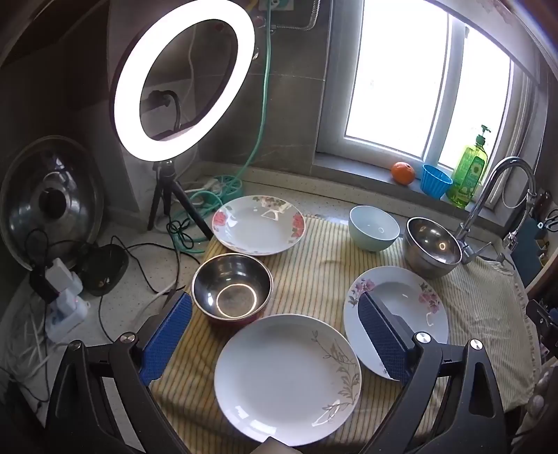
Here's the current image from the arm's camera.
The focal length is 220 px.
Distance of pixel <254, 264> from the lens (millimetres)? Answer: 301 millimetres
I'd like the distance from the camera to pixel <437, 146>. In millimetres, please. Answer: 552 millimetres
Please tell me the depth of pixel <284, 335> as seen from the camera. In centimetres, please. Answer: 26.0 centimetres
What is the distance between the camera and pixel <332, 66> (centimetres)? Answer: 49.3 centimetres
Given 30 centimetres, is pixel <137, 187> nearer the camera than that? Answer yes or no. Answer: No
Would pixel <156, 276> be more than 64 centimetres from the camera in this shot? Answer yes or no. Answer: No
